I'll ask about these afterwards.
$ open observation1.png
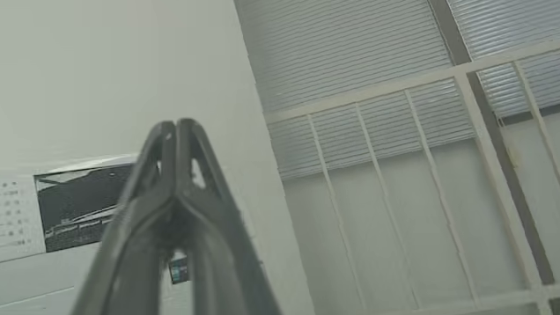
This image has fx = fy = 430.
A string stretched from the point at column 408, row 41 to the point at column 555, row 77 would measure 0.4 m.
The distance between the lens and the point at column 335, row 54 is 1.3 m.
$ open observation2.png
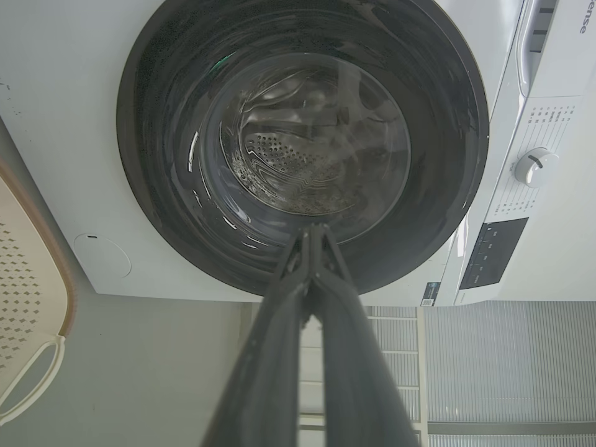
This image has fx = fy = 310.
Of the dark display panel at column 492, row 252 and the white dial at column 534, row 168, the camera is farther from the dark display panel.
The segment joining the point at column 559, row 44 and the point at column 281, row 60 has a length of 0.3 m.
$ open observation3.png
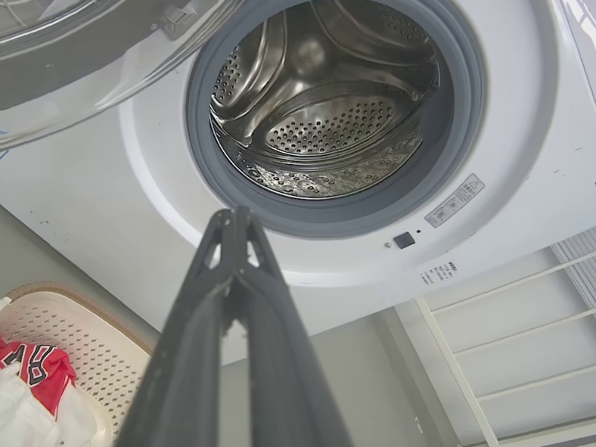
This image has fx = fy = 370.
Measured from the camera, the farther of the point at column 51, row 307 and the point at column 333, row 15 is the point at column 333, row 15.
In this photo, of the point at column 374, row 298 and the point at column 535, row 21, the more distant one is the point at column 374, row 298.
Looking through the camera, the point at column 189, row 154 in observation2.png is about 0.5 m away.
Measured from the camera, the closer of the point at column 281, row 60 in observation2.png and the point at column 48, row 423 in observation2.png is the point at column 281, row 60 in observation2.png.
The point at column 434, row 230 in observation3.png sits 0.5 m from the camera.
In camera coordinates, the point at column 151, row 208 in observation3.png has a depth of 0.5 m.
